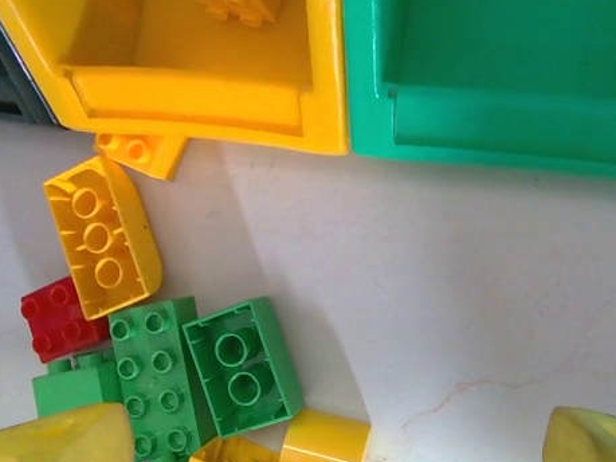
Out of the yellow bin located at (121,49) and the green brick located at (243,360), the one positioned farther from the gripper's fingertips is the yellow bin.
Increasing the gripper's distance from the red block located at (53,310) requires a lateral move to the right.
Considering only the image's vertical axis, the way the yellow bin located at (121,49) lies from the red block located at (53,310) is up.
